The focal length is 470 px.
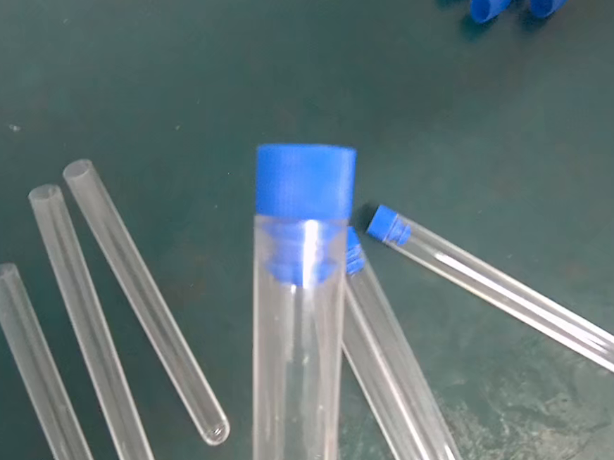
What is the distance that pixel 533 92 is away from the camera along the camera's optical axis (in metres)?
0.285

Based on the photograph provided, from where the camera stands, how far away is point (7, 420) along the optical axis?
20.8cm

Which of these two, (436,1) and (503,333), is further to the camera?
(436,1)

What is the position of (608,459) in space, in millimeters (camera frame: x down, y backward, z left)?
(108, -228, -150)

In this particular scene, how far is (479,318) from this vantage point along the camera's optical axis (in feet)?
0.799

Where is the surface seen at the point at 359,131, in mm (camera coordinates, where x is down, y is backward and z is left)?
(-48, -269, -28)

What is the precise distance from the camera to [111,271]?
0.766 ft

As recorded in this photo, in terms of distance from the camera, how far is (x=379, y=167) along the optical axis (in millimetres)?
263

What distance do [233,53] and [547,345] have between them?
0.223 metres

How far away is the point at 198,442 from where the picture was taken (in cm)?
21.3

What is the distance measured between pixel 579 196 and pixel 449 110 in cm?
8.4

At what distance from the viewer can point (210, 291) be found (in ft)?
0.772

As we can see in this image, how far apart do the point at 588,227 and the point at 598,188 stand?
23 mm

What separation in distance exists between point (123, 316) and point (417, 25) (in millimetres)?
223

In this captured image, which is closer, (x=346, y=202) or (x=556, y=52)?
(x=346, y=202)

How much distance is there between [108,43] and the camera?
0.272m

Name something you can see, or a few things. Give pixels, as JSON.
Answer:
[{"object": "test tube", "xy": [293, 395]}]

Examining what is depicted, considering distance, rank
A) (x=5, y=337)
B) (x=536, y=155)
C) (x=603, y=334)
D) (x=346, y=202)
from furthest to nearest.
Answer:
(x=536, y=155) > (x=603, y=334) > (x=5, y=337) > (x=346, y=202)
